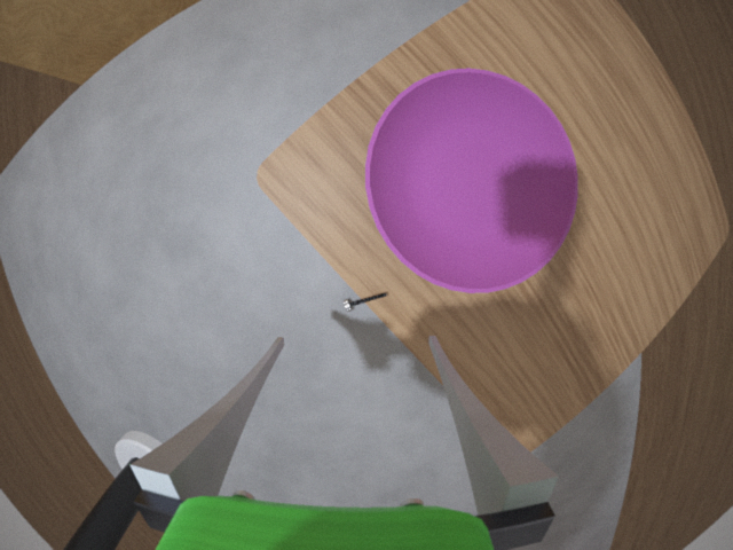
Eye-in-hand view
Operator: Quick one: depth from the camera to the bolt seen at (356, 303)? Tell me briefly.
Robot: 25.6 cm, roughly.
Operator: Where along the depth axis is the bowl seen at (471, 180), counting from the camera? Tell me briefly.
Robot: I'd say 23.7 cm.
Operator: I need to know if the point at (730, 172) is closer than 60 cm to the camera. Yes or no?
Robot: No
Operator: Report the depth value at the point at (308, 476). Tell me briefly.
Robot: About 30.4 cm.
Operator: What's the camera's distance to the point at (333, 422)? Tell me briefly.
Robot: Looks like 28.8 cm.
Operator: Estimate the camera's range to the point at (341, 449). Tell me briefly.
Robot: Approximately 29.5 cm.
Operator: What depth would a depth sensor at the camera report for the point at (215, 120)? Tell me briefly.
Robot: 23.0 cm.
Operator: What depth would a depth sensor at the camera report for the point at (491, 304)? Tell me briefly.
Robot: It's 26.3 cm away.
